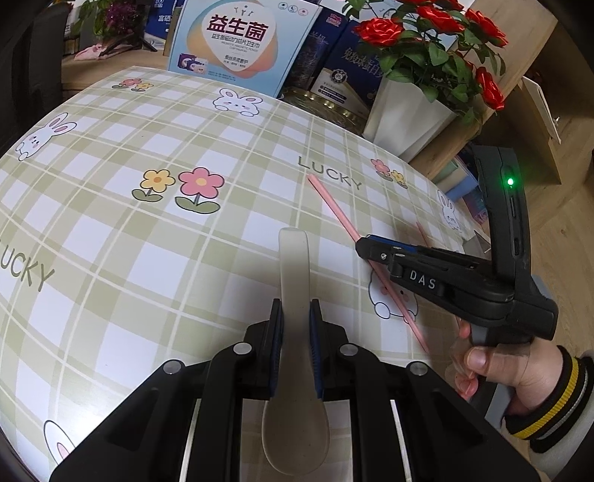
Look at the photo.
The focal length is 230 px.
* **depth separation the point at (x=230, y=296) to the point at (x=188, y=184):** 3 centimeters.
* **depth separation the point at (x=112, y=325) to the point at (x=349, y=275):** 10 centimeters.
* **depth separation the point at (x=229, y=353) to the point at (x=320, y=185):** 18 centimeters.
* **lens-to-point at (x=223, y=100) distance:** 29 centimeters.
